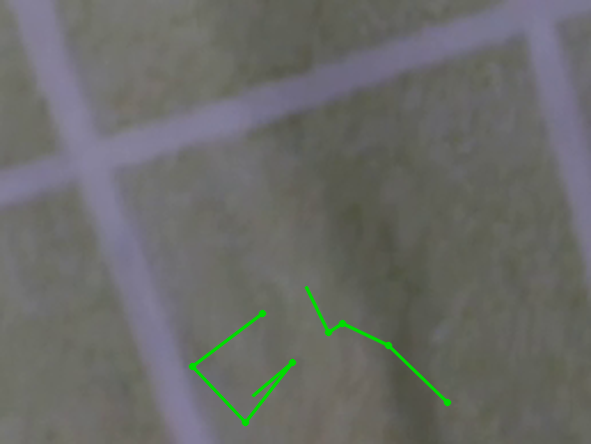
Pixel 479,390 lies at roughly 5.0 in from the camera.
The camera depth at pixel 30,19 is 4.9 in.
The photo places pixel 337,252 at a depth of 4.9 in.
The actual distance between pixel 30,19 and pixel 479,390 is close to 2.0 in.
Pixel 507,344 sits 5.0 in from the camera.
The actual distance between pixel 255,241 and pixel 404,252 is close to 0.5 in.
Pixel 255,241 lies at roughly 5.0 in from the camera.
